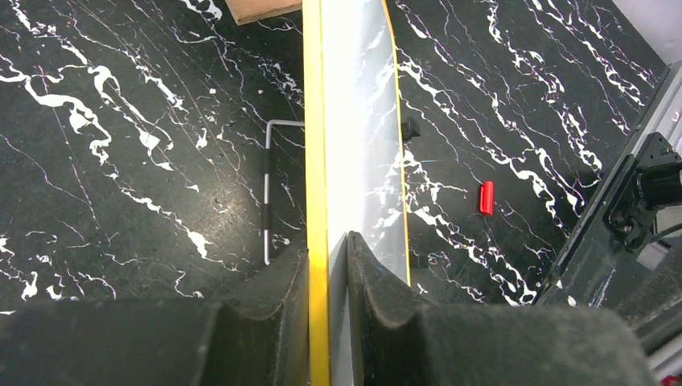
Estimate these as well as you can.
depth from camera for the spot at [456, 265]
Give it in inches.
The depth is 16.2 in.
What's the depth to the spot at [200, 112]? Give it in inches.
That's 13.8 in.
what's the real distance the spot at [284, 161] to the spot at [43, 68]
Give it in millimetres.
I get 235 mm.
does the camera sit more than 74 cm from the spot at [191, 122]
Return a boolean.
false
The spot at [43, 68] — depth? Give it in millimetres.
The camera is 316 mm from the spot at [43, 68].
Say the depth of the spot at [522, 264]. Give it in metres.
0.440 m.
